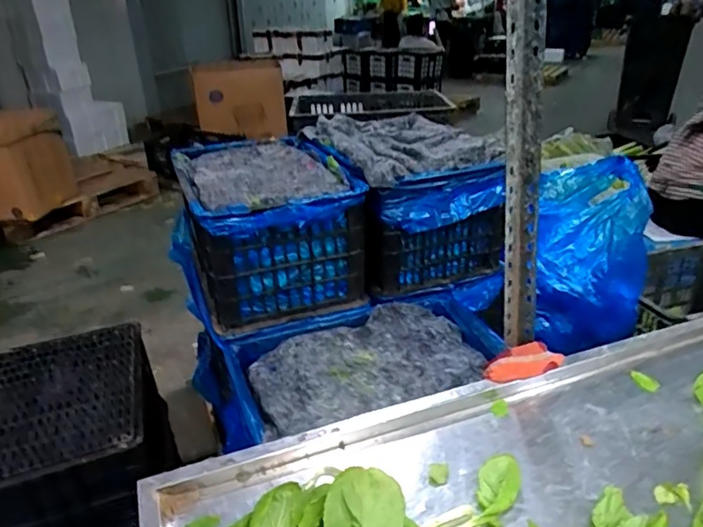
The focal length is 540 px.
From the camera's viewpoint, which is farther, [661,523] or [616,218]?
[616,218]

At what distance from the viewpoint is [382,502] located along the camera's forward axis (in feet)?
1.61

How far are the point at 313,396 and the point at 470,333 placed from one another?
36.7cm

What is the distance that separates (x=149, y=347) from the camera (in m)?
2.18

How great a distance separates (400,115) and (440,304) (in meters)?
0.59

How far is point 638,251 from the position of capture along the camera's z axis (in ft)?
3.91

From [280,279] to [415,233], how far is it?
0.947ft

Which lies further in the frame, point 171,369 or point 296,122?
point 171,369

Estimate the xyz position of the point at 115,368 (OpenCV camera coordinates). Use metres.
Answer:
(-0.529, 0.236, 1.206)

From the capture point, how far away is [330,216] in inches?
40.13

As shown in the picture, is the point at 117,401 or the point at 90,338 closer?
the point at 117,401

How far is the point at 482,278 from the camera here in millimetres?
1258

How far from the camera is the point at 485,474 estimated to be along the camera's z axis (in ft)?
1.91

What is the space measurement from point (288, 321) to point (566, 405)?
0.58 meters

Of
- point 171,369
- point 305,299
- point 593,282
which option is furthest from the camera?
point 171,369

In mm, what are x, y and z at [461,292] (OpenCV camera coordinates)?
(253, 66, 1238)

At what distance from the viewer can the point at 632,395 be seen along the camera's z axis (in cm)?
69.5

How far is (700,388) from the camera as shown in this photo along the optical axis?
2.254 ft

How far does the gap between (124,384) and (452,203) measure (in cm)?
78.9

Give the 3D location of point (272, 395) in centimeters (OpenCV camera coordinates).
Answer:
(-13.7, 22.7, 92.8)

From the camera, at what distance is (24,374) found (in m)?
1.21

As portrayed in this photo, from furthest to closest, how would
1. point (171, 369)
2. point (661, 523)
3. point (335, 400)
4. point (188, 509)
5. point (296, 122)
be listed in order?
point (171, 369), point (296, 122), point (335, 400), point (188, 509), point (661, 523)

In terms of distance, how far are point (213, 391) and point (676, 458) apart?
1013 mm
